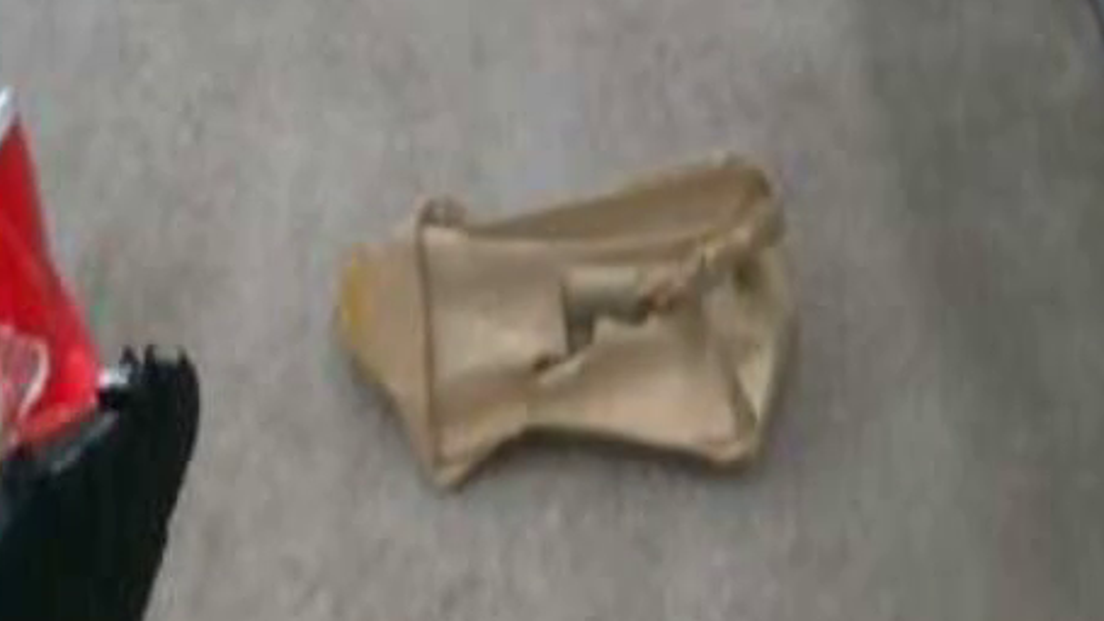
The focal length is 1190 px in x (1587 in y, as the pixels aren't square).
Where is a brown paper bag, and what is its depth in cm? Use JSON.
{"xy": [629, 314], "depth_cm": 43.8}
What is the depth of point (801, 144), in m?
0.54
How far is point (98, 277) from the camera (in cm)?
52.8
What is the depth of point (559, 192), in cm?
53.7
